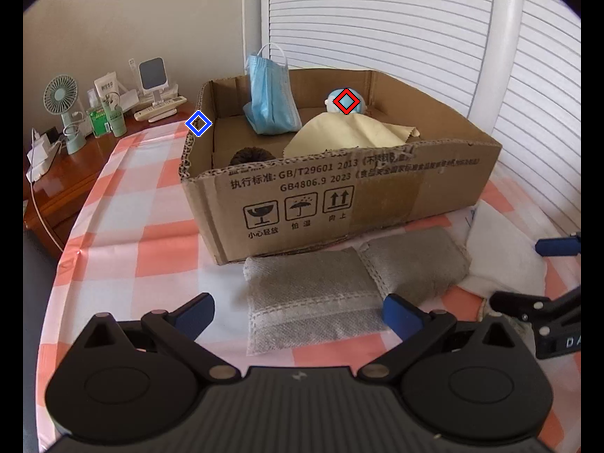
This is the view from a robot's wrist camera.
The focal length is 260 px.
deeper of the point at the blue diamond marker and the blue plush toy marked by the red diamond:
the blue plush toy marked by the red diamond
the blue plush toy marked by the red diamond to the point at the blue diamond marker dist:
7.1 inches
